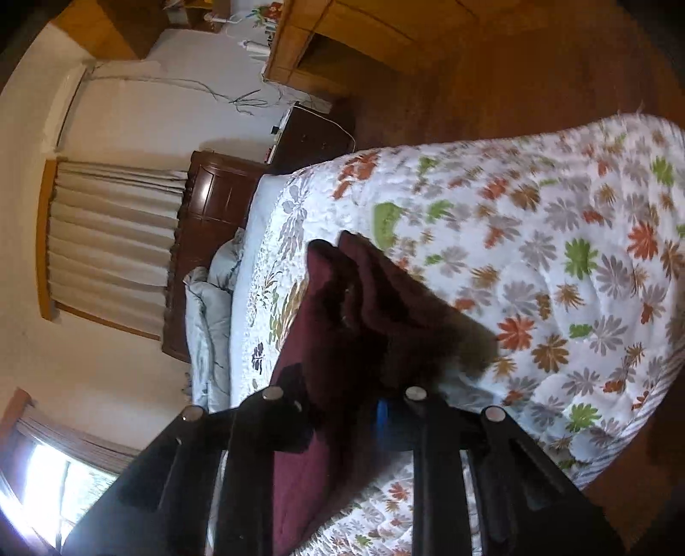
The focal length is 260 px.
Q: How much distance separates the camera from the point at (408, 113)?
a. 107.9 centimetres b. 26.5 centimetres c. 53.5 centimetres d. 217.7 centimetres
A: a
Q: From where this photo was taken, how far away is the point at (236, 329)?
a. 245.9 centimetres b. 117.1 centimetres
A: b
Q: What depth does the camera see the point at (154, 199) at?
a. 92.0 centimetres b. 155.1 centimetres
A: b
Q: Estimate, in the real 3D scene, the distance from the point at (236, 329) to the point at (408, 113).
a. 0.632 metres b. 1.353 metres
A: b
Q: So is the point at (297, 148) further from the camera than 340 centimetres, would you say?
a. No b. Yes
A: a
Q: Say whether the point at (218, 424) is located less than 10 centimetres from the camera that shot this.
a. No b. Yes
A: b
